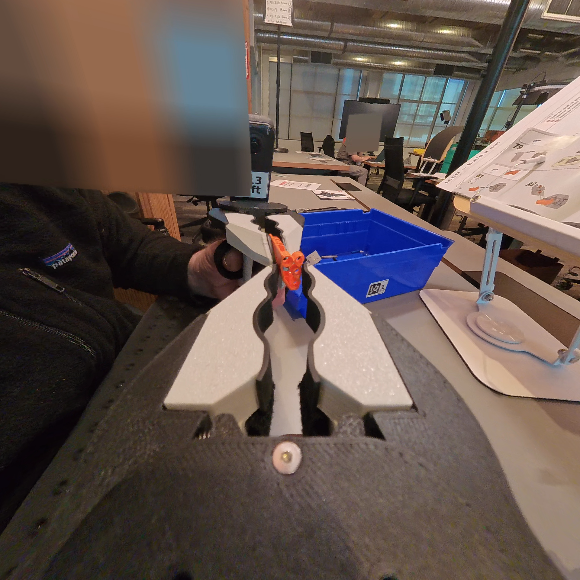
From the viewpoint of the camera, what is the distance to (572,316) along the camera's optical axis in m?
0.43

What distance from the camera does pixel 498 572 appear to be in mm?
37

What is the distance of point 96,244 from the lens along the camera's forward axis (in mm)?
304

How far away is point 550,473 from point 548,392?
10.7 centimetres

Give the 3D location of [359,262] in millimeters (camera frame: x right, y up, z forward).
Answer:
(98, 39, 343)

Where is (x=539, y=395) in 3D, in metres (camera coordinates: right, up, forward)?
(0.292, -0.123, 0.284)

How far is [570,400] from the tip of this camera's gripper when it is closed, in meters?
0.38

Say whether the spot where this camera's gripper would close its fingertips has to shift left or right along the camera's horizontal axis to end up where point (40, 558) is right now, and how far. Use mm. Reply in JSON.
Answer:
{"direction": "left", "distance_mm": 42}

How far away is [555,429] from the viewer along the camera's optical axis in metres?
0.25

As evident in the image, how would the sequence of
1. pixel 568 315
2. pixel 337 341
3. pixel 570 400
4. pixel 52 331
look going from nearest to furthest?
pixel 337 341 < pixel 52 331 < pixel 570 400 < pixel 568 315

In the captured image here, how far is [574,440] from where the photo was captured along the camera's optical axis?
9.67 inches

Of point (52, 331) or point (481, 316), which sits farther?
point (481, 316)

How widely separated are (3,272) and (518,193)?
56.4 centimetres

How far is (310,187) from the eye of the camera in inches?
54.33

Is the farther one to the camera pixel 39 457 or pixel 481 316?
pixel 481 316

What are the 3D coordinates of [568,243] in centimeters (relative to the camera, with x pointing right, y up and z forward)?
(27.8, 4.6, 24.3)

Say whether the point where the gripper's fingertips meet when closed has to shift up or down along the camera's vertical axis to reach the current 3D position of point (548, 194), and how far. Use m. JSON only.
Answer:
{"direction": "up", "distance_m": 0.098}

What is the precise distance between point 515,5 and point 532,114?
0.66m

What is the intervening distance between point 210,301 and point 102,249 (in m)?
0.15

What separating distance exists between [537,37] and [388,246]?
23.150ft

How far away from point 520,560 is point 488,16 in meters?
6.19

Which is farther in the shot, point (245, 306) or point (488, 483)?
point (245, 306)

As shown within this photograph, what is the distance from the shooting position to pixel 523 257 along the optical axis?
2037 millimetres

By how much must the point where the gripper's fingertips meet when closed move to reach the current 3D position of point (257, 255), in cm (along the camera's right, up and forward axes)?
(-2.2, 0.8, 1.0)

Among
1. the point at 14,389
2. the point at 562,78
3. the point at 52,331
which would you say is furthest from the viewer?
the point at 562,78

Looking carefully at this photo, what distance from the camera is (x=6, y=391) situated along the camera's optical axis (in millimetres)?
177

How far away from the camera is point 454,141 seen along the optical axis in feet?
8.92
